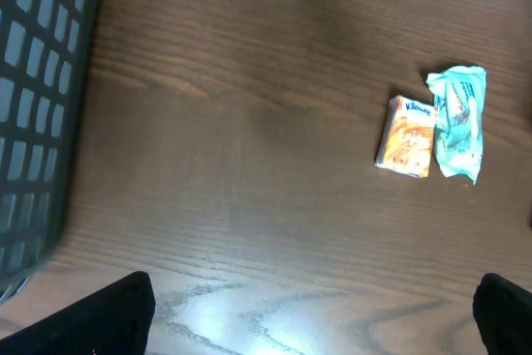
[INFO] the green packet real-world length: 0.110 meters
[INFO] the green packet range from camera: 0.336 meters
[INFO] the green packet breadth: 0.046 meters
